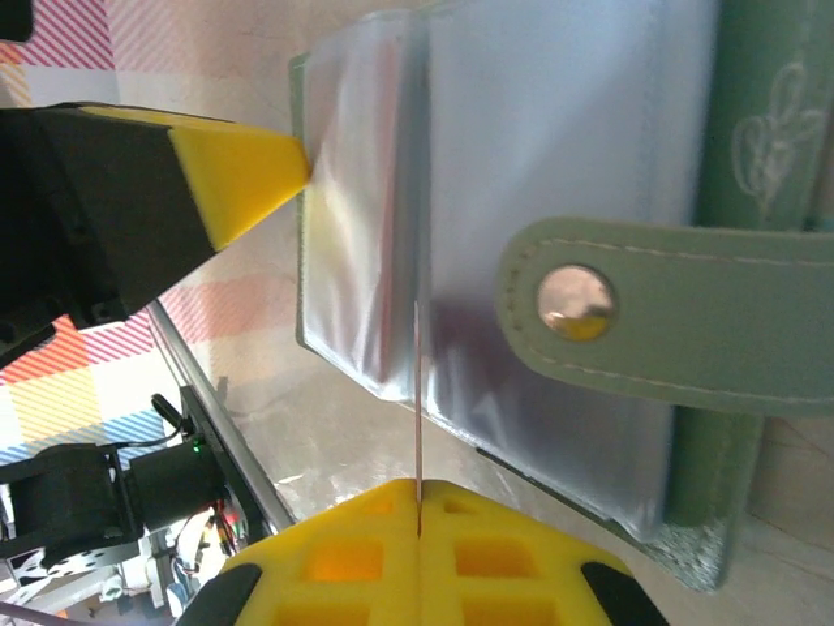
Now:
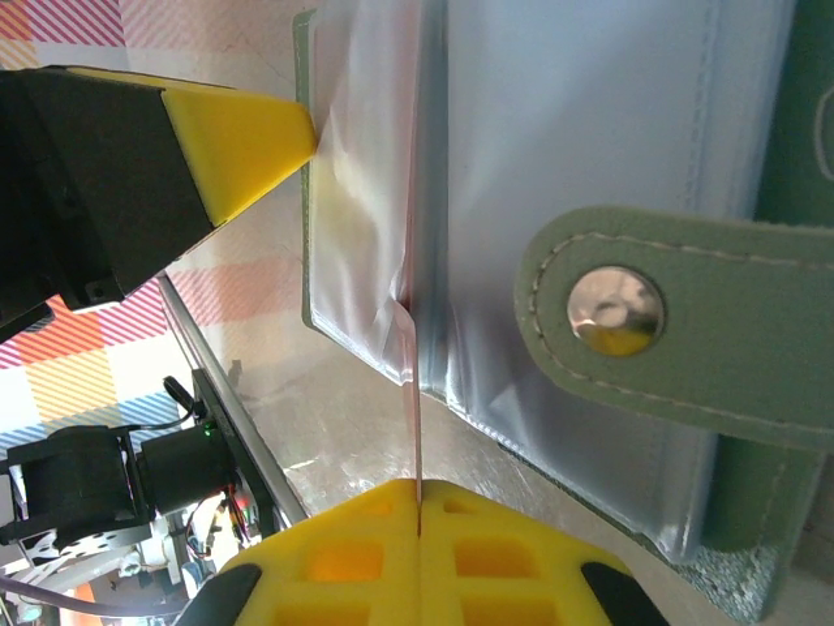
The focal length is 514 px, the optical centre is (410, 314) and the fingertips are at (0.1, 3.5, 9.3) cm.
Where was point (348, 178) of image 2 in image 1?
[337, 204]
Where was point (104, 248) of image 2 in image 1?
[111, 272]
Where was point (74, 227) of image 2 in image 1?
[84, 253]
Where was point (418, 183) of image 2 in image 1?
[398, 210]
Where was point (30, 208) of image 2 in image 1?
[38, 233]
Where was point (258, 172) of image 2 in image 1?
[256, 201]
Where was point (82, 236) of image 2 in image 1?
[86, 259]
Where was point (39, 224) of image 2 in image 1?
[46, 249]
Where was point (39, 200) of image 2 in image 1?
[46, 226]
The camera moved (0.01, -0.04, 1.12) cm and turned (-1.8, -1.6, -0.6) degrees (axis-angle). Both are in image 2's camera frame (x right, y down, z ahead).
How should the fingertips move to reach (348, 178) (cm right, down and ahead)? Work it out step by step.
Same point in image 1: (337, 204)
Lens distortion: small
Corrected for the turn = (337, 204) rotated by (1.8, 1.6, 0.6) degrees = (352, 187)
Shift in y = 187 − 178 = 9 px, too small to triangulate
Depth by eye ≈ 13.9 cm
Right of the camera = (x − centre x) × depth ÷ focal length = (348 − 410) × 13.9 ÷ 514 = -1.7 cm
Down from the camera = (y − centre y) × depth ÷ focal length = (178 − 314) × 13.9 ÷ 514 = -3.7 cm
From the fingertips = (right, down, depth) − fingertips = (-1.7, -3.7, 13.9) − (0.1, 3.5, 9.3) = (-1.8, -7.2, 4.6) cm
Would closing now pinch that exact spot? no
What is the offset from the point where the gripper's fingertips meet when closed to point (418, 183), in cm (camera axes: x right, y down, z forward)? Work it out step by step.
Same point in image 1: (398, 210)
Lens distortion: small
Corrected for the turn = (398, 210) rotated by (1.8, 1.6, 0.6) degrees = (414, 193)
Shift in y = 193 − 183 = 10 px
Pixels from centre = 193 − 314 = -121 px
Depth = (focal length × move down − pixels from centre × move ahead) ÷ shift = (514 × (-0.04) − (-121) × 1.12) ÷ 10 = (-20.56 − (-135.52)) ÷ 10 = 114.96 ÷ 10 = 11.5 cm
Right of the camera = (x − centre x) × depth ÷ focal length = (418 − 410) × 11.5 ÷ 514 = 0.2 cm
Down from the camera = (y − centre y) × depth ÷ focal length = (183 − 314) × 11.5 ÷ 514 = -2.9 cm
From the fingertips = (right, down, depth) − fingertips = (0.2, -2.9, 11.5) − (0.1, 3.5, 9.3) = (0.1, -6.4, 2.2) cm
Would closing now pinch that exact spot? no
